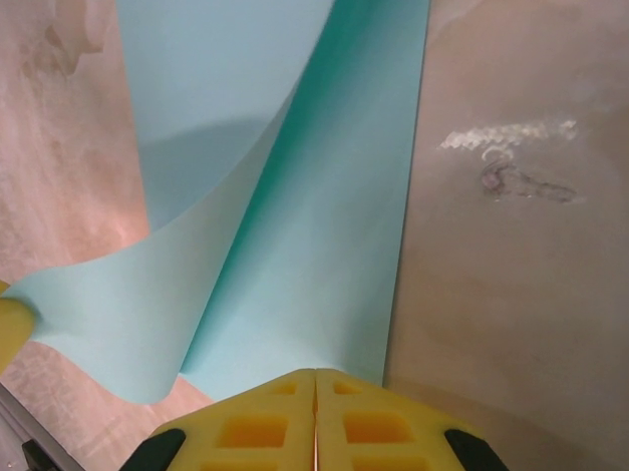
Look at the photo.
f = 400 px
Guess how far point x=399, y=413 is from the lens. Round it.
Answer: 7 cm
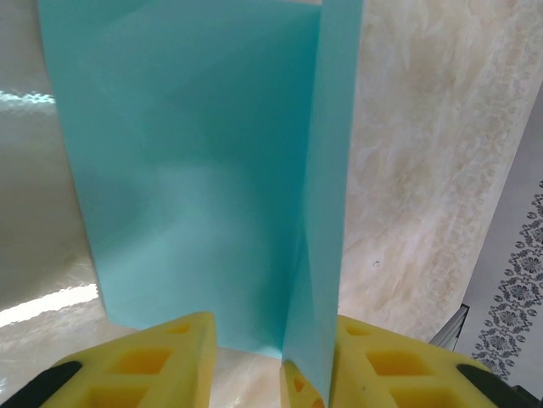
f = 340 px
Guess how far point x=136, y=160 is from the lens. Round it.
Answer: 10 cm
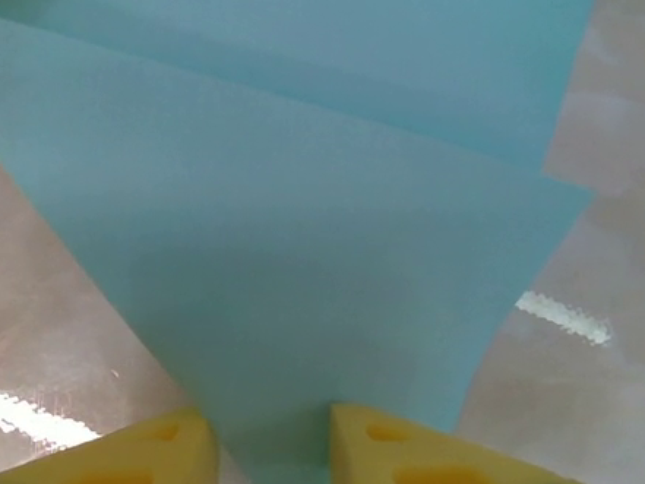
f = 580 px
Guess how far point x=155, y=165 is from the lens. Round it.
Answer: 9 cm
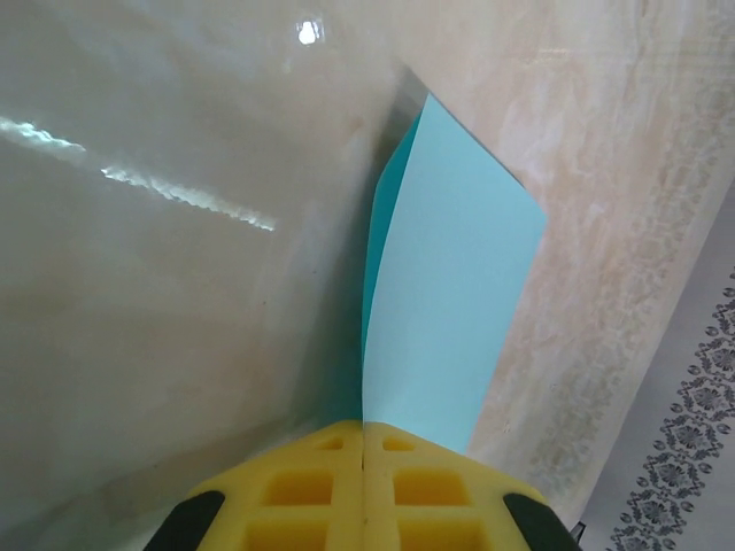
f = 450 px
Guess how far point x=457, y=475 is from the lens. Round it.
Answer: 7 cm
